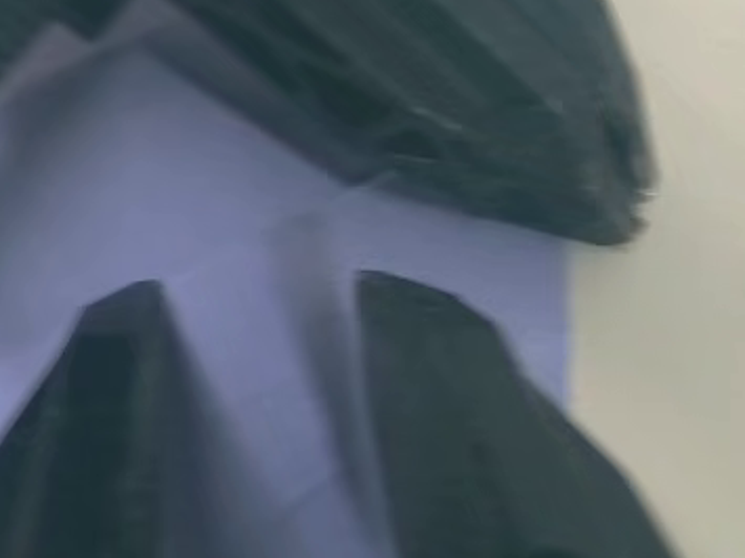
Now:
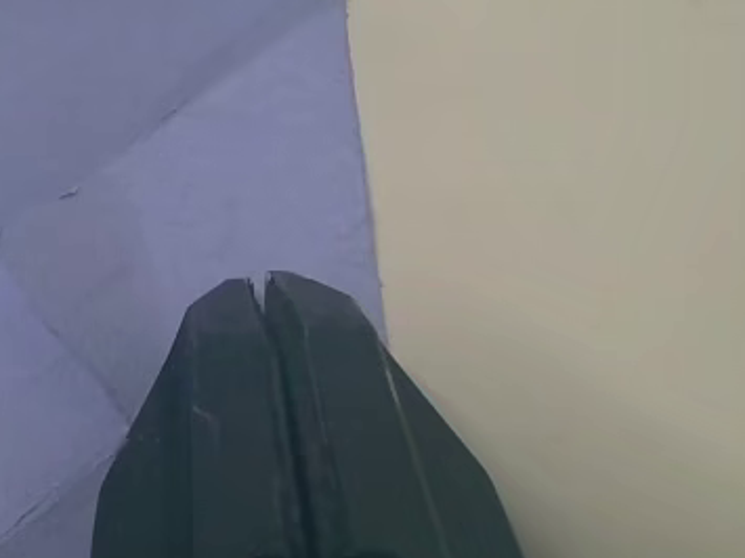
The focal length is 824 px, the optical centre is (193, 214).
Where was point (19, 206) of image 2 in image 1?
[221, 241]
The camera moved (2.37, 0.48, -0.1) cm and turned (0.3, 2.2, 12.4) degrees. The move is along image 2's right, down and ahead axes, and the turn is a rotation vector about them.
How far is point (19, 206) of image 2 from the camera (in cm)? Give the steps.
In image 1: (221, 241)
Lens distortion: small
Without the rotation = (221, 241) rotated by (-0.3, -2.2, -12.4) degrees = (195, 242)
Shift in x = 195 - 19 = 176 px
Pixels from centre = 195 - 193 = 2 px
Depth = (focal length * move right - pixels from centre * move ahead) / shift = (824 * 2.37 - 2 * (-0.1)) / 176 = (1952.88 - (-0.2)) / 176 = 1953.08 / 176 = 11.1 cm
